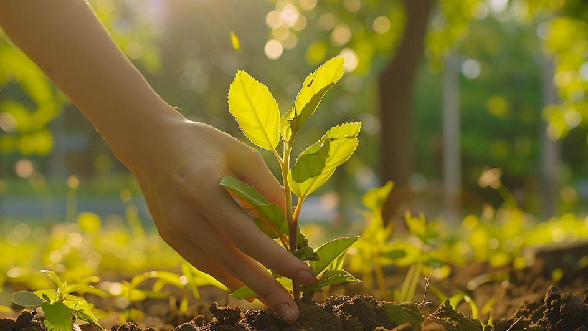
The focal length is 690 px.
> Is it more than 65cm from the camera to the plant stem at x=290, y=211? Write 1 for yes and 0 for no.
0
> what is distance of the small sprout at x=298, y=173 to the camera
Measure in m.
~0.494m
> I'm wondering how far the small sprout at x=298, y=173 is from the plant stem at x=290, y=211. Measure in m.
~0.037m
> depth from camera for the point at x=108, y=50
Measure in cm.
~54.3cm
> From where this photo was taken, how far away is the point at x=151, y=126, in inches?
~20.6in
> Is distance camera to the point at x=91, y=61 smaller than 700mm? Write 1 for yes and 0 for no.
1
